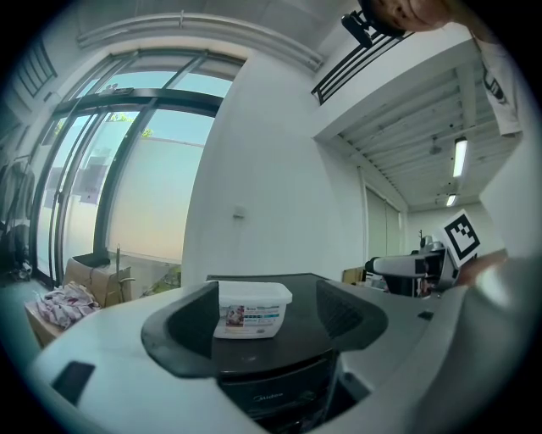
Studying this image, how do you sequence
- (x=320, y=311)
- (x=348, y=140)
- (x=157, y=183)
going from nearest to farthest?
1. (x=320, y=311)
2. (x=157, y=183)
3. (x=348, y=140)

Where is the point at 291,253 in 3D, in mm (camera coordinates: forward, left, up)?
(1160, -206, -333)

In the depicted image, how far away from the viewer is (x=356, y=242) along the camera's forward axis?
1681 mm

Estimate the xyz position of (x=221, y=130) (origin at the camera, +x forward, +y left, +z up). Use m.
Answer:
(1.008, 0.445, 0.808)

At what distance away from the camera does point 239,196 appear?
101.8 centimetres

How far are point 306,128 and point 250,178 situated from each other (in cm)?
117.6

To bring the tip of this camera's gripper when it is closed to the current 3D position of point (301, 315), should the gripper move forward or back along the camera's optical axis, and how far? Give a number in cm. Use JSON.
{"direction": "forward", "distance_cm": 17.6}

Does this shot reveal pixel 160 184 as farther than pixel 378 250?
No

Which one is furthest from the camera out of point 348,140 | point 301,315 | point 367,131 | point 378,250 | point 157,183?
point 378,250

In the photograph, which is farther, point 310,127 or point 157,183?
point 310,127

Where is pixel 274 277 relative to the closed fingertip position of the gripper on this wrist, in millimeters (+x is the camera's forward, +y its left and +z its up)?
(525, -19, -258)

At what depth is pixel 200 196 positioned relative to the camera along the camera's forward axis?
88.6cm

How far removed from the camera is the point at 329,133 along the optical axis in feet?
4.614

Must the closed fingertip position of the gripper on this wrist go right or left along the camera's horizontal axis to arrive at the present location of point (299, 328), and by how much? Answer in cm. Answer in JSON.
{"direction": "right", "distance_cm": 5.9}

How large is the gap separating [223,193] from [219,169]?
0.705 feet

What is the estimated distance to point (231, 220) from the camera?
970 mm

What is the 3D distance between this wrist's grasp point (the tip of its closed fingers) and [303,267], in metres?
1.218

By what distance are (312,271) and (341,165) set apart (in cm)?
159.7

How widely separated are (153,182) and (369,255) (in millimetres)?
3477

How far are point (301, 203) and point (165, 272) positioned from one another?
1551mm

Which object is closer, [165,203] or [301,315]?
[301,315]

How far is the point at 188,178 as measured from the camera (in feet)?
3.787

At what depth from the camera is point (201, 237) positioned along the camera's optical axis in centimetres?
86.1

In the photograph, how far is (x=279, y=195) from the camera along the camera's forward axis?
1.183 m

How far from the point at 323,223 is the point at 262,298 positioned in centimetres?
135.2

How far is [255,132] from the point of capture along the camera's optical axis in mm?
1154

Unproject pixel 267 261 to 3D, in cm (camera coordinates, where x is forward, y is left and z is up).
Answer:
(105.0, 2.1, -36.7)
